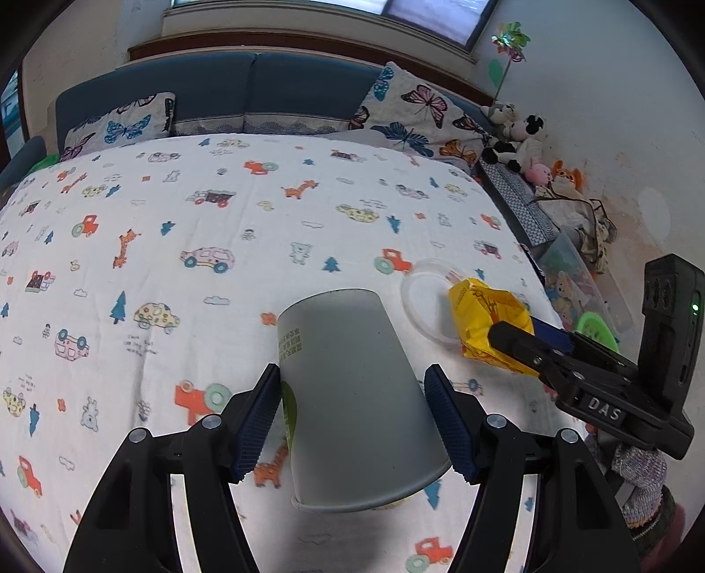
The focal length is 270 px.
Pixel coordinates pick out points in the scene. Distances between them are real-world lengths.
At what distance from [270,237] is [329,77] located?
965 mm

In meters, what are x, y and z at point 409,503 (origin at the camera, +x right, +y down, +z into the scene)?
(0.044, 0.156, 0.162)

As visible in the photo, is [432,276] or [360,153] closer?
[432,276]

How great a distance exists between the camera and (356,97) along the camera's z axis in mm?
865

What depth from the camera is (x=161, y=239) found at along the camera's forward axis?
21.9 cm

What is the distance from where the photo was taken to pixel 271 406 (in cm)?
10.1

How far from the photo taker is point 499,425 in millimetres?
70

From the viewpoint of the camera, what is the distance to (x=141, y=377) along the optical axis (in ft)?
0.51

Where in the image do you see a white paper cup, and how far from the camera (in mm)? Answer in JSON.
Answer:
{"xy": [353, 397], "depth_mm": 89}

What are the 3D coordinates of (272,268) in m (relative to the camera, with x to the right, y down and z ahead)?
(-0.072, -0.029, 0.237)

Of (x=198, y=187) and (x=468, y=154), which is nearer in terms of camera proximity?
(x=198, y=187)

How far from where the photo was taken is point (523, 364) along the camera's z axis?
0.14 meters

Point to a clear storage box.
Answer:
[573, 273]

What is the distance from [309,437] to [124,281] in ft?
0.76

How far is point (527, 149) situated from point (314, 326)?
4.408ft

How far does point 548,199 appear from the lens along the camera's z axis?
0.84 m

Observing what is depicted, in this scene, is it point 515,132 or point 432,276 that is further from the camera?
point 515,132

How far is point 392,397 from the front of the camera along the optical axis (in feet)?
0.30

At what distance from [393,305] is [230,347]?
0.490ft
